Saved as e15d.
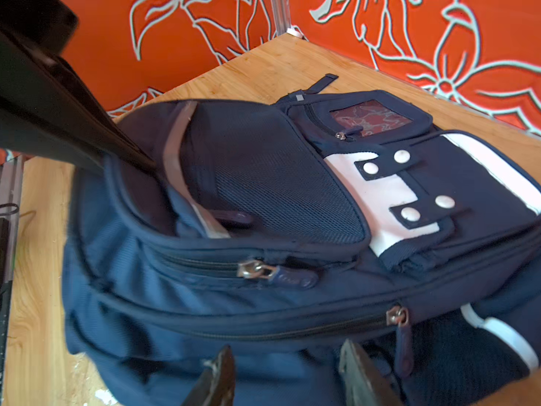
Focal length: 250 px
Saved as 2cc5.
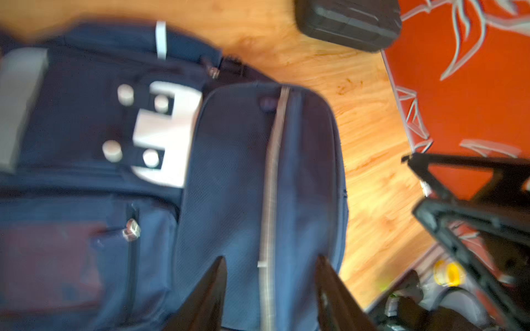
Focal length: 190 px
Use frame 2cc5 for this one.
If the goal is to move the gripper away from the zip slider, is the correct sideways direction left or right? Right
